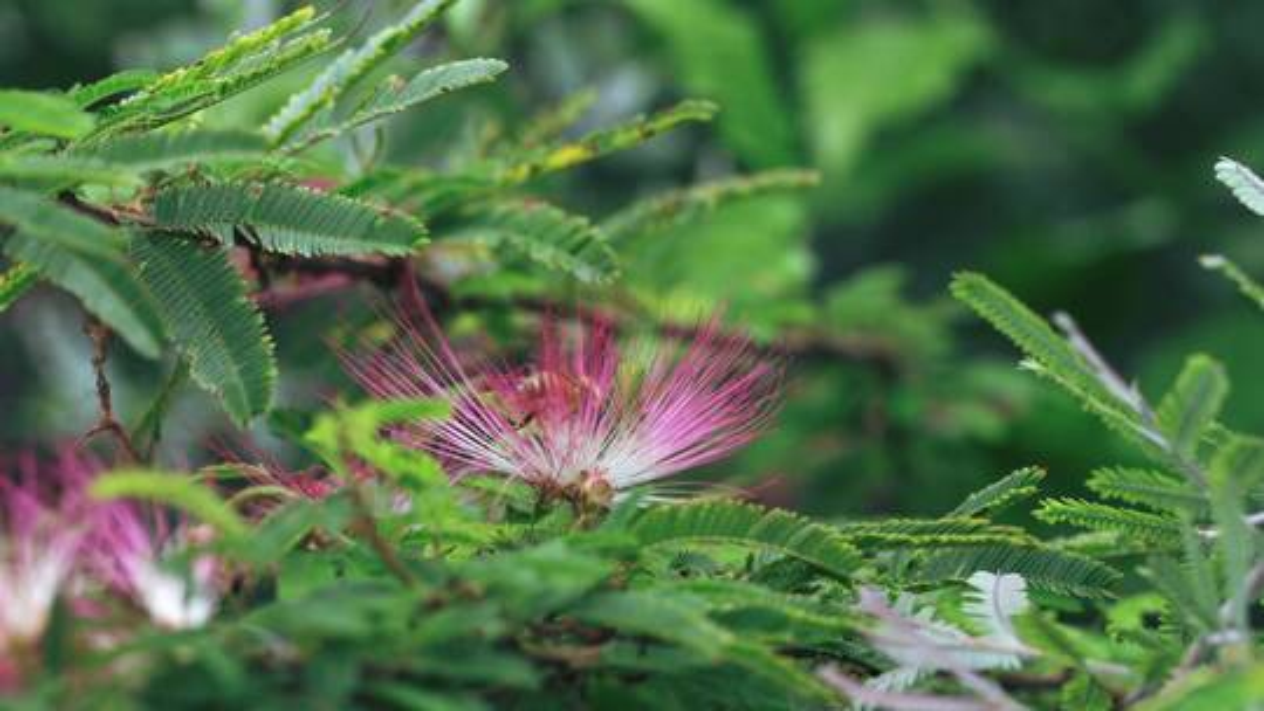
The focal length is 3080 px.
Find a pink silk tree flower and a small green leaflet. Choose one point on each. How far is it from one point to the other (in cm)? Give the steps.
Pink silk tree flower: at (581, 403), depth ≈ 34.2 cm
Small green leaflet: at (289, 218), depth ≈ 34.0 cm
Offset across the image ≈ 3.8 cm
Depth offset = 34.2 - 34.0 = 0.2 cm
Distance = sqrt(offset across the image^2 + depth offset^2) = sqrt(3.8^2 + 0.2^2) = 3.8 cm
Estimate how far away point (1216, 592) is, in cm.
30.9
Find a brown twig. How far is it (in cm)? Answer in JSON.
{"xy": [106, 394], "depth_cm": 34.9}
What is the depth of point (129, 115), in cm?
33.8
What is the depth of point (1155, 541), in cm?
34.0
